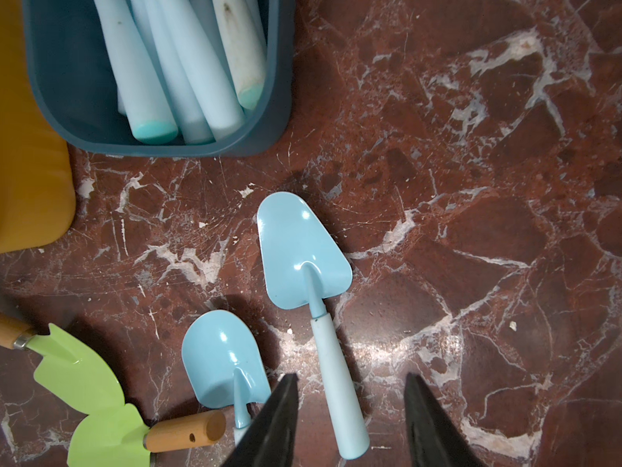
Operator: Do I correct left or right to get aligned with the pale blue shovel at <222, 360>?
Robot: left
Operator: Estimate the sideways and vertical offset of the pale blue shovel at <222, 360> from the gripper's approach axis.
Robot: left by 11.8 cm; down by 11.5 cm
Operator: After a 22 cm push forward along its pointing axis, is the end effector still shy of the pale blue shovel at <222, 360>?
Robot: no
